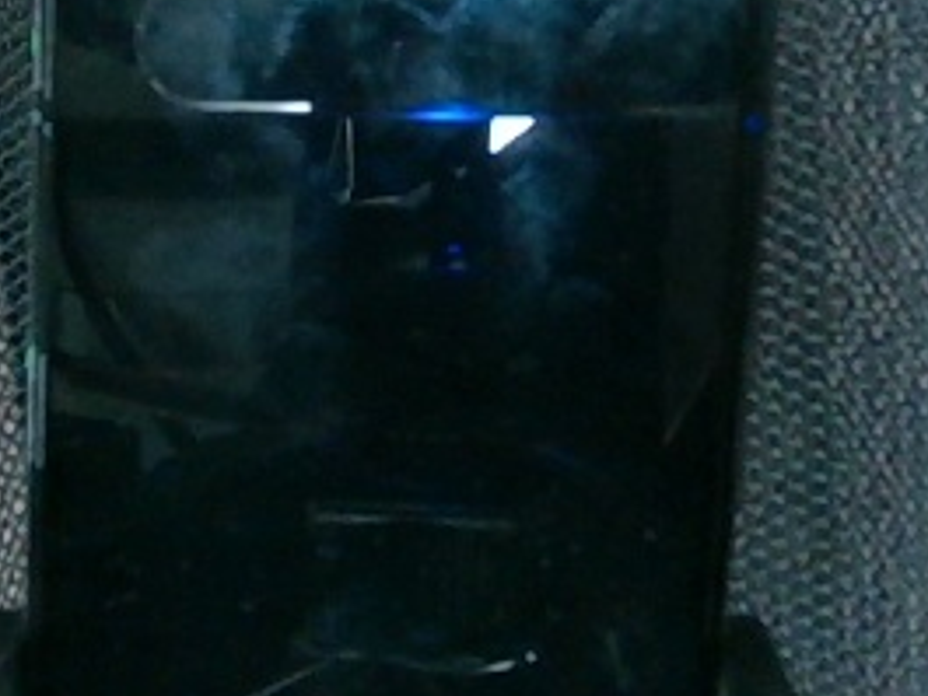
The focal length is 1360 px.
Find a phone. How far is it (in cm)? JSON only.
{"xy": [397, 211], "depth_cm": 13.1}
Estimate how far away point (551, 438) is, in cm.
13.4
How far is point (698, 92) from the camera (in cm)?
13.2
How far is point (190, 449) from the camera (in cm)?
13.3
